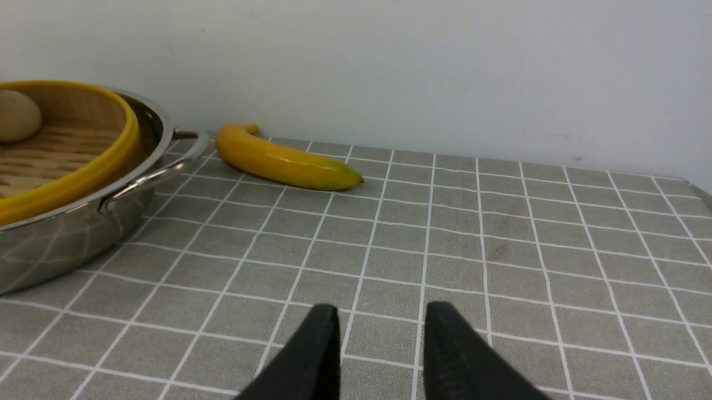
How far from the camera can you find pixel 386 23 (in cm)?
49.2

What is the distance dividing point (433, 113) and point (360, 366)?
31.7cm

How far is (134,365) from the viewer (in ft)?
1.004

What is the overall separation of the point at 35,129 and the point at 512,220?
43.6 centimetres

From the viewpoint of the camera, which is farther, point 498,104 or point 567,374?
point 498,104

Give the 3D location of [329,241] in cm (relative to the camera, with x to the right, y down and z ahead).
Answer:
(-3.0, 2.7, 41.4)

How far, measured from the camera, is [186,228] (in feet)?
1.406

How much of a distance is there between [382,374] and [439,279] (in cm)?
9.7

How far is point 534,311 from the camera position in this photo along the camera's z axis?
0.349m

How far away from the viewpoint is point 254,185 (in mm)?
488

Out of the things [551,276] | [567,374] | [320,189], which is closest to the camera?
[567,374]

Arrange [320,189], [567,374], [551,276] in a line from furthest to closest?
[320,189], [551,276], [567,374]

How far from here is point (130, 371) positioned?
303 mm

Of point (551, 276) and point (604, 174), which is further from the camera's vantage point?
point (604, 174)

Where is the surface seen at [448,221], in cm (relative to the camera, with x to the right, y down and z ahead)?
(7.2, 1.1, 44.2)

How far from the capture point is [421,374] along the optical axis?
301 mm

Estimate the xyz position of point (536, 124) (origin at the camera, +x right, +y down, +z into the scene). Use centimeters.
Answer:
(17.9, -8.9, 53.4)

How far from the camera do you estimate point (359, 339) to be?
1.067 ft

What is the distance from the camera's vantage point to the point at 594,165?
0.553 meters

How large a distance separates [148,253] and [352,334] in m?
0.184

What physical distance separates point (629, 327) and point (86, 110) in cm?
47.3

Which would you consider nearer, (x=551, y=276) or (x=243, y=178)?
(x=551, y=276)

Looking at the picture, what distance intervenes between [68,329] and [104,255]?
0.079 m
